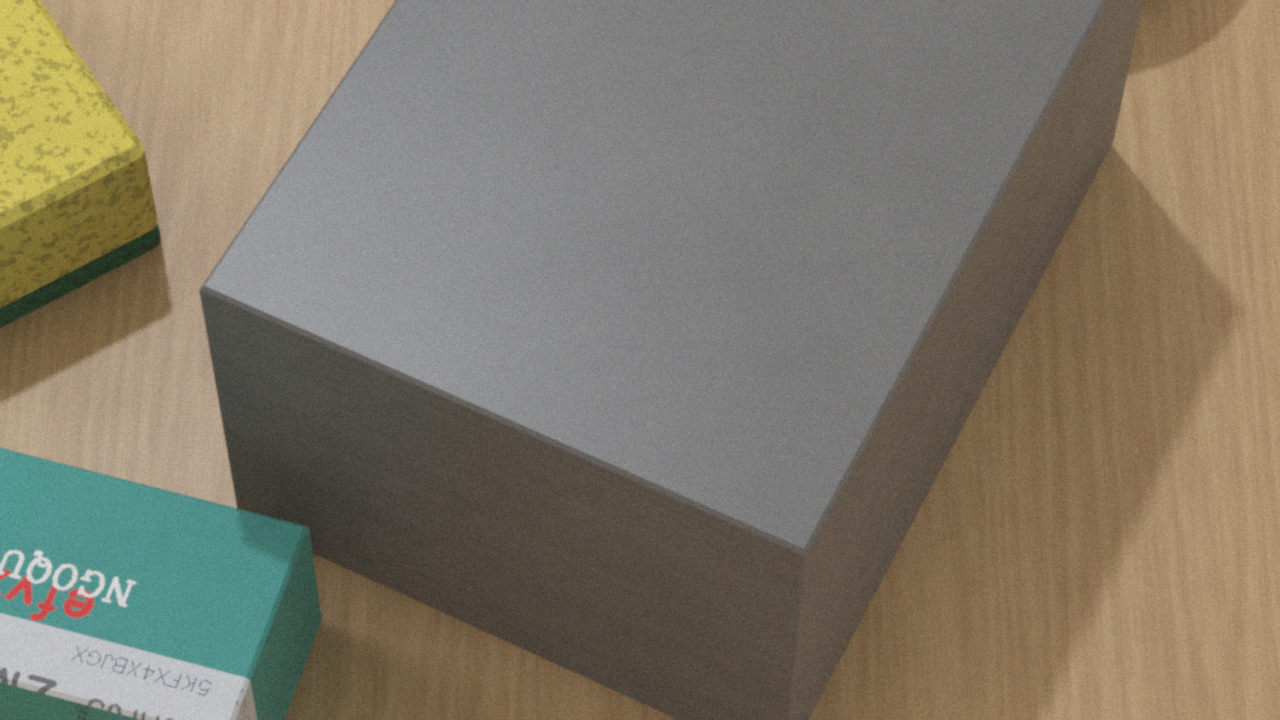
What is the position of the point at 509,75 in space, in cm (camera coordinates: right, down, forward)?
(-2.5, -5.5, 67.9)

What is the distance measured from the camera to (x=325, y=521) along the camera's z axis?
708 millimetres

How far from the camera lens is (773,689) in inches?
26.51

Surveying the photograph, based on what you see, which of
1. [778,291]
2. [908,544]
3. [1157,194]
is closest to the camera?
[778,291]

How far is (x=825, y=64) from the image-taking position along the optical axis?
2.235 feet

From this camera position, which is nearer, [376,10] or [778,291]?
[778,291]

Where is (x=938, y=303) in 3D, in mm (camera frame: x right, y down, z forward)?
(55, -10, 653)

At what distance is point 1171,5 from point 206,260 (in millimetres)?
225

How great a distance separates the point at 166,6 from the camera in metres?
0.798

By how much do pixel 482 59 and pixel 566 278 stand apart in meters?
0.053

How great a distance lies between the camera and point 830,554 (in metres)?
0.649

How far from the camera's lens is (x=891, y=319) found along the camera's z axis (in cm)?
65.1

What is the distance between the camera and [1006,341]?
74.9cm

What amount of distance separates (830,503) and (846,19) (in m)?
0.108

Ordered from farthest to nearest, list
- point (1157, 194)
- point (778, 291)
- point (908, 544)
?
point (1157, 194), point (908, 544), point (778, 291)

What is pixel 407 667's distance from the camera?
0.710 m

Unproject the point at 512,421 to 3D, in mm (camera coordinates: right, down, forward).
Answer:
(-23, 11, 638)

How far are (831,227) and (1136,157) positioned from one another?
0.458 feet

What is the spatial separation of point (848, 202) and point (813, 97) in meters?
0.025

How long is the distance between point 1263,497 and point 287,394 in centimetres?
20.7

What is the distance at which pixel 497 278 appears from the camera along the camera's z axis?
65.5 centimetres

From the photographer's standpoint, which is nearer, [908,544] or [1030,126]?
[1030,126]
